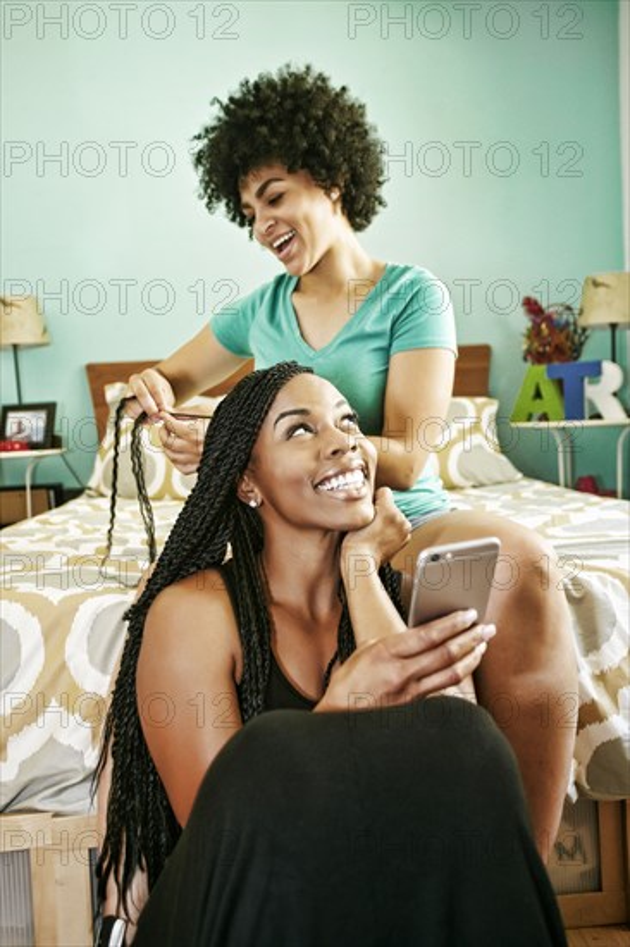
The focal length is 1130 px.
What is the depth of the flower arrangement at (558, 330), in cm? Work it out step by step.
Edges: (532, 296), (532, 365)
True size ≈ 24.3 cm
Size in pixels = 365 − 296 = 69 px
Distance = focal length × true size / size in pixels = 1130 × 24.3 / 69 = 398.0 cm
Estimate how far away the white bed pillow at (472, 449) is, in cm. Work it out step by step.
Edges: (478, 397), (478, 487)
True size ≈ 28.7 cm
Size in pixels = 487 − 397 = 90 px
Distance = focal length × true size / size in pixels = 1130 × 28.7 / 90 = 360.3 cm
